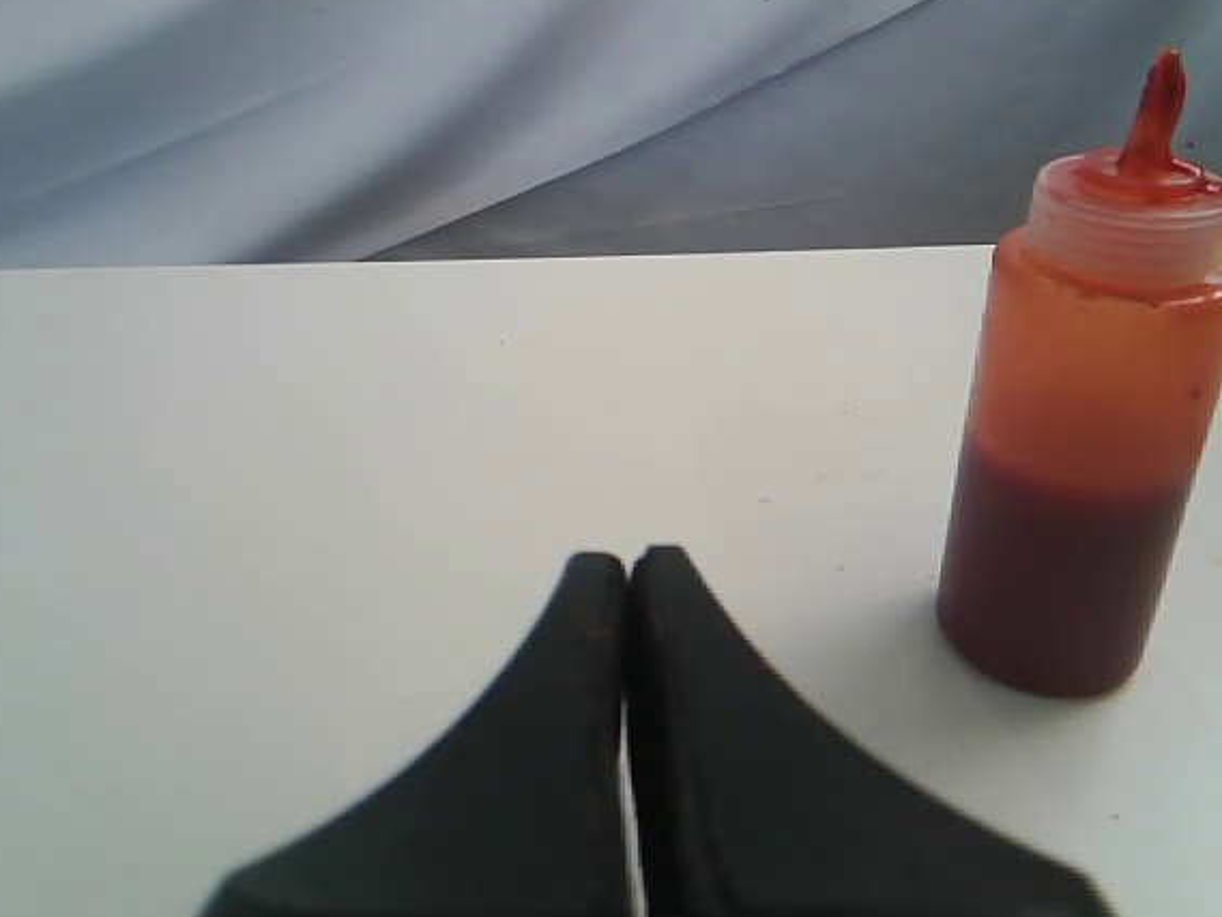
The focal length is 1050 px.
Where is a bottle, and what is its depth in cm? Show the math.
Location: (1089, 424)
Edges: (1002, 682), (1182, 68)
Apparent size = √((1182 - 1002)² + (682 - 68)²) = 640 px
Physical size ≈ 20.5 cm
Distance = focal length · physical size / apparent size = 1050 · 20.5 / 640 = 33.6 cm
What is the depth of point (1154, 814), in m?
0.32
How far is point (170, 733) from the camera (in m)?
0.36
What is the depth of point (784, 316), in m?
0.62
